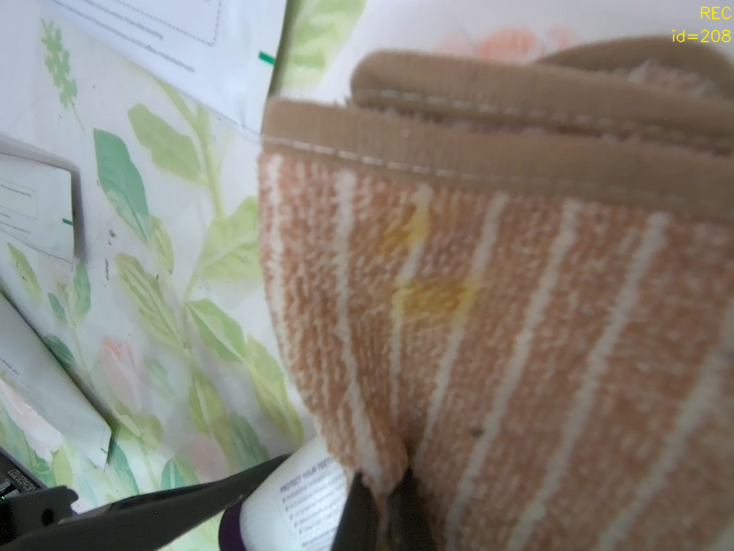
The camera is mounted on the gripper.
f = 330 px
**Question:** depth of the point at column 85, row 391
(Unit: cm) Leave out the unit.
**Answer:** 22.9

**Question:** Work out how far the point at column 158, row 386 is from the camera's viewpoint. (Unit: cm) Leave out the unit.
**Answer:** 18.4

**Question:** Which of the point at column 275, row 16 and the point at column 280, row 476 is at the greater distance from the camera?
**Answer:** point at column 280, row 476

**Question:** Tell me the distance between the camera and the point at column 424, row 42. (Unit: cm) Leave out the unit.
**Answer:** 8.7

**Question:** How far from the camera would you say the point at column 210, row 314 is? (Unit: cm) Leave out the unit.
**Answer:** 15.1

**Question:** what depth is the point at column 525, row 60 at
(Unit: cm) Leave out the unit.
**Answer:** 7.7

